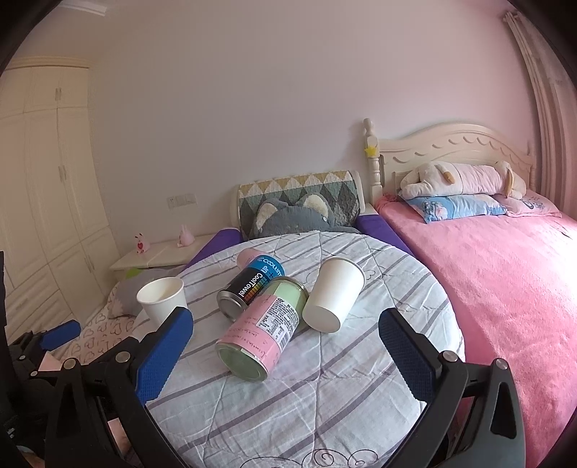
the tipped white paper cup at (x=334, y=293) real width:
0.06 m
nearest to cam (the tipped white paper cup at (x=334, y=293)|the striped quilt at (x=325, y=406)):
The striped quilt
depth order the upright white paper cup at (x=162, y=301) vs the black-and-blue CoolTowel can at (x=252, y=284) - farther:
The black-and-blue CoolTowel can
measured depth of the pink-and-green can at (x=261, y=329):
0.22 m
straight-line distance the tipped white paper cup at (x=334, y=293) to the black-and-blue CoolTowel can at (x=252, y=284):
0.12 m
